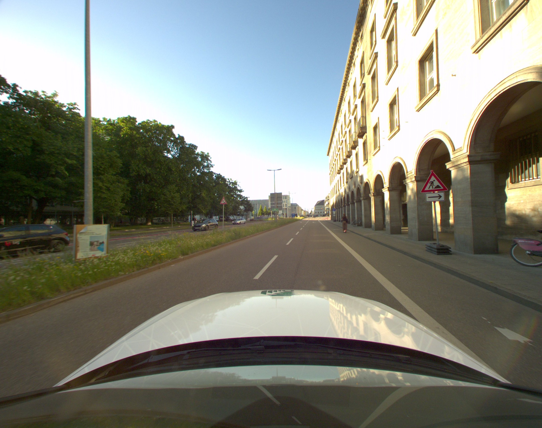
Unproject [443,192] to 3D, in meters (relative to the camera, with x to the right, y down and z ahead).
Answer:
(6.08, -0.74, 7.30)

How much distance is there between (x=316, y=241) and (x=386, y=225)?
6438 mm

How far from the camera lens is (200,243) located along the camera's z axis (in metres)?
8.88

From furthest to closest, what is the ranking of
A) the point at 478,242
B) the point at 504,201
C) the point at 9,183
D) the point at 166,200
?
the point at 166,200
the point at 9,183
the point at 504,201
the point at 478,242

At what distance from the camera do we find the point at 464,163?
280 inches

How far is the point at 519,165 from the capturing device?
891 cm

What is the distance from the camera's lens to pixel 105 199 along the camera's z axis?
2078 cm

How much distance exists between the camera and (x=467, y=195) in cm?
704

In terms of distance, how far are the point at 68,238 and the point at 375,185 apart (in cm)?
2111

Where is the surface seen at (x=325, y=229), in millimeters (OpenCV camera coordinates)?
(5436, 1783, 21583)

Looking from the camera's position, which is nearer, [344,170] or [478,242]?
[478,242]

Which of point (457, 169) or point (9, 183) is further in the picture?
point (9, 183)

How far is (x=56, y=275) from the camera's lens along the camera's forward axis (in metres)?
4.12

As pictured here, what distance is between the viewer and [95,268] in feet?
15.7

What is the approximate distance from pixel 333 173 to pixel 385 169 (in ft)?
124

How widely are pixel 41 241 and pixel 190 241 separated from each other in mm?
7307

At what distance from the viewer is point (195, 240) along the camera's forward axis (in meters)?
10.0

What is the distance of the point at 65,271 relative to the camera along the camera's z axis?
4134 mm

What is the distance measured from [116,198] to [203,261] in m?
20.7

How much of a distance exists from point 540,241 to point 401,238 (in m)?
6.29

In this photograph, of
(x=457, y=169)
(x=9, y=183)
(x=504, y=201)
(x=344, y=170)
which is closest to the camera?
(x=457, y=169)

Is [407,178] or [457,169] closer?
[457,169]

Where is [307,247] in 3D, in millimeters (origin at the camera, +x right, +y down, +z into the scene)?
(1552, 1626, 9510)
